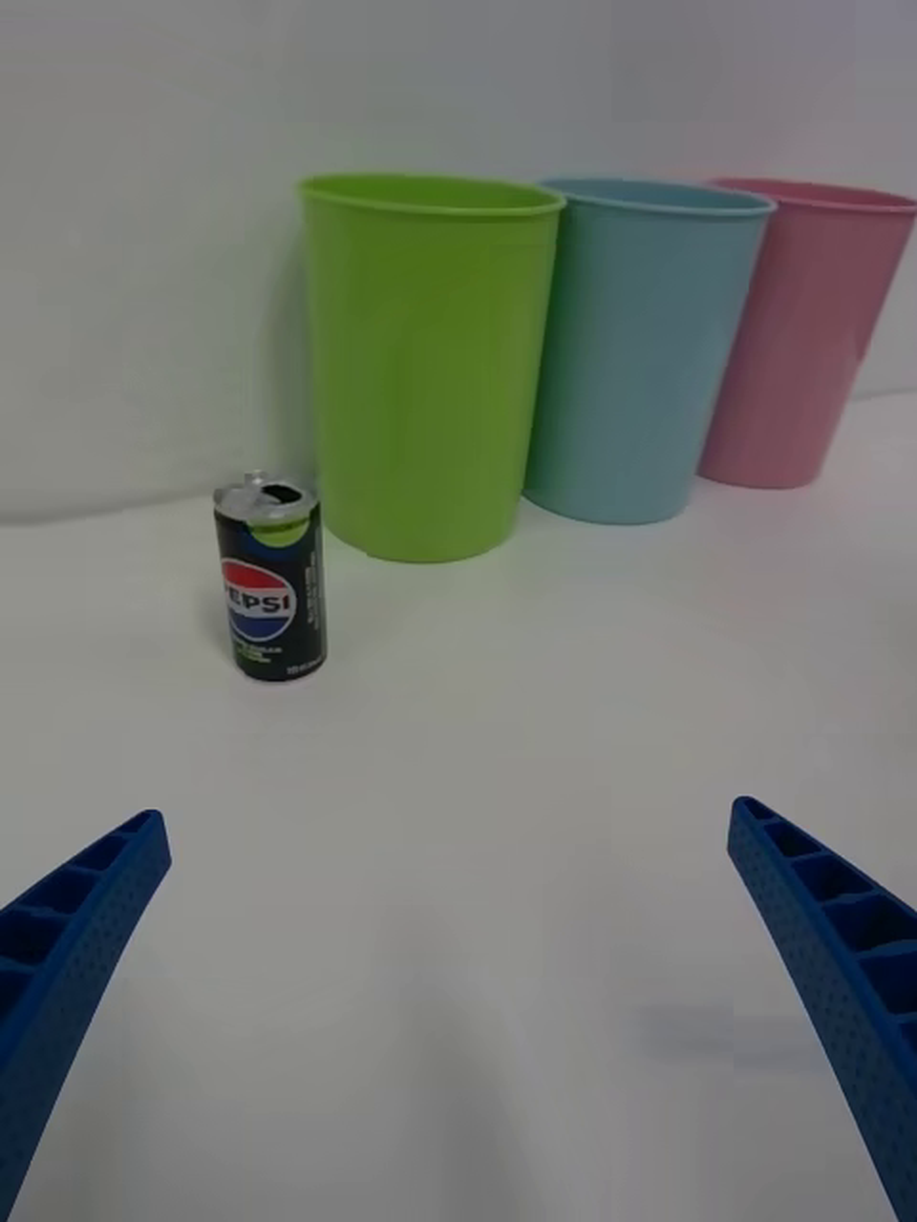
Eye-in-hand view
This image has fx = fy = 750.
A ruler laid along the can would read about 108 mm.
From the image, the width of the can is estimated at 48 mm.
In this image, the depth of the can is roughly 355 mm.
